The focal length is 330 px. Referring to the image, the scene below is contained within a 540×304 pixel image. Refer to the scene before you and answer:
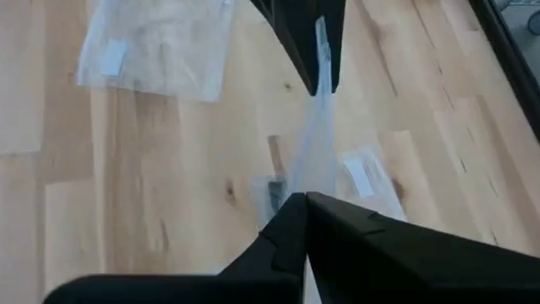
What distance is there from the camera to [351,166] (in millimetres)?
374

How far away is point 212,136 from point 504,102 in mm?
394

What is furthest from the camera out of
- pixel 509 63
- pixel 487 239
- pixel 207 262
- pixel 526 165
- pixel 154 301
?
pixel 509 63

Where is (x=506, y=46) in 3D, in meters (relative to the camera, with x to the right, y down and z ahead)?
(0.333, -0.149, 0.458)

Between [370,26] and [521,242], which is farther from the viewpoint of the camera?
[370,26]

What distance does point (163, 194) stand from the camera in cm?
32.7

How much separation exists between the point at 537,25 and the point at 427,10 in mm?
1517

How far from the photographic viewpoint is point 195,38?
394 millimetres

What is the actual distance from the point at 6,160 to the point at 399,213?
0.399 m

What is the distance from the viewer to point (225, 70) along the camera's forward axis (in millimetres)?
387

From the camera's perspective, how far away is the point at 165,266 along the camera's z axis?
0.306 meters

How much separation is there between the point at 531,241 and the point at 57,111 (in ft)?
1.775

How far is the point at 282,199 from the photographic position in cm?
34.6

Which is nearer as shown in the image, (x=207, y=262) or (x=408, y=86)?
(x=207, y=262)

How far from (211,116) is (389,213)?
222mm

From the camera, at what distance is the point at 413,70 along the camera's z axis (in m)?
0.436

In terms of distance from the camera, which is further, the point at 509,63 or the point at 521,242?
the point at 509,63

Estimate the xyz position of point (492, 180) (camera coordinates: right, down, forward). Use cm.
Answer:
(27.0, 3.5, 39.9)

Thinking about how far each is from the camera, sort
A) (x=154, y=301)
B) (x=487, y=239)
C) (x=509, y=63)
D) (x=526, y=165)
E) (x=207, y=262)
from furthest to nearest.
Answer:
(x=509, y=63) → (x=526, y=165) → (x=487, y=239) → (x=207, y=262) → (x=154, y=301)

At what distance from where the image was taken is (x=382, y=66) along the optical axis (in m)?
0.429

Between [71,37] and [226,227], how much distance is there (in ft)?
0.899

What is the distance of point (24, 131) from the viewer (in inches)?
12.79

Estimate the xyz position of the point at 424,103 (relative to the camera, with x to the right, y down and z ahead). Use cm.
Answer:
(19.8, -6.2, 42.1)
